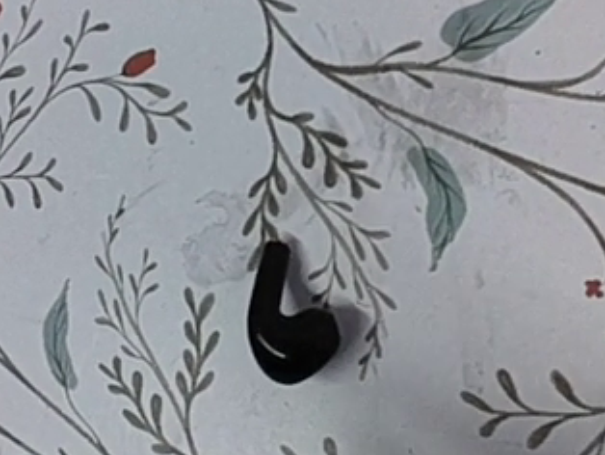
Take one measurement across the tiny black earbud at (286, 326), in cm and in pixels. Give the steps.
Actual span ≈ 2.3 cm
Opposite edges: (256, 280), (316, 372)
Span in the image = √((316 − 256)² + (372 − 280)²) = 110 px
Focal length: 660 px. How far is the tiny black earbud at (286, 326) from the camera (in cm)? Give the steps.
Distance = focal length × actual span / span in the image = 660 × 2.3 / 110 = 13.8 cm
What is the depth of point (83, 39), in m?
0.185
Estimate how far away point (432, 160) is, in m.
0.143
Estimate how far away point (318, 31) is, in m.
0.160
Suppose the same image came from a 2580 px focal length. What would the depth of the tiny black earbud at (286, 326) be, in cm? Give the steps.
Distance = focal length × actual span / span in the image = 2580 × 2.3 / 110 = 53.9 cm
